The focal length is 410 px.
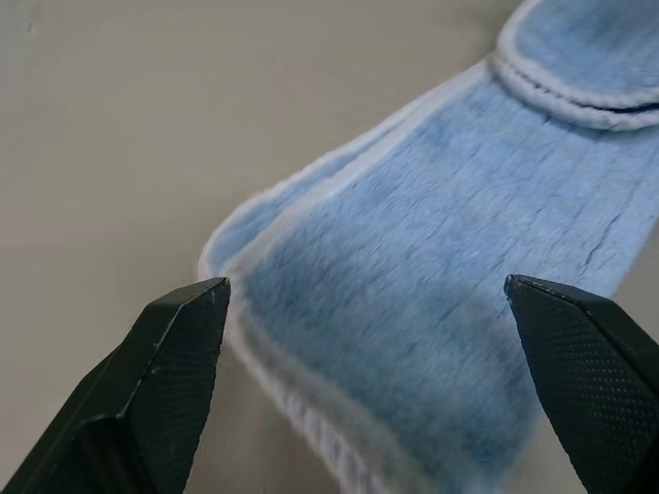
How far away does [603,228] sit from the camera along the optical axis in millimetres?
131

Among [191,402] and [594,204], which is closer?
[191,402]

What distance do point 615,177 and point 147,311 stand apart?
0.516 ft

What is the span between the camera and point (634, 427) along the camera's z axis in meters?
0.060

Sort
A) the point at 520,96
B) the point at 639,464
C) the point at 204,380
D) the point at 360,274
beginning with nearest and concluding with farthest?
the point at 639,464
the point at 204,380
the point at 360,274
the point at 520,96

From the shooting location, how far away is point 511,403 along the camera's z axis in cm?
10.1

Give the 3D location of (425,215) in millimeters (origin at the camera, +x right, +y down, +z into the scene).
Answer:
(31, -11, 132)

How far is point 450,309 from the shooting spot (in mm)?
115

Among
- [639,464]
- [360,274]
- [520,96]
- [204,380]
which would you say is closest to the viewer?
[639,464]

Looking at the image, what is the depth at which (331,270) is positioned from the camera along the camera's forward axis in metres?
0.118

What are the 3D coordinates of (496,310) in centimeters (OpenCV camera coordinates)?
(4.7, 1.8, 11.5)

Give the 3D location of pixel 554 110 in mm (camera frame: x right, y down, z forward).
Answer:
(90, -55, 161)

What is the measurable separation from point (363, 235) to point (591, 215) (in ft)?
0.255

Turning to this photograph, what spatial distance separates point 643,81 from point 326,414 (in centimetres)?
17.5

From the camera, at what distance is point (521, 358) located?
10.7 centimetres

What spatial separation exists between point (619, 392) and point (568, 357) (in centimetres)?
1.3

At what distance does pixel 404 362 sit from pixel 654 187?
114 mm

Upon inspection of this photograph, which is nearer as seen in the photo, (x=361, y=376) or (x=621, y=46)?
(x=361, y=376)

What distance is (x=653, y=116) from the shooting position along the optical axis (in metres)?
0.150

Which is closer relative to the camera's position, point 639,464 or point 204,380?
point 639,464

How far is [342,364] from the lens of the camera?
0.108 meters

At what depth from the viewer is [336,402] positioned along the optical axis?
4.08 inches

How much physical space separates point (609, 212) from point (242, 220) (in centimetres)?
12.3
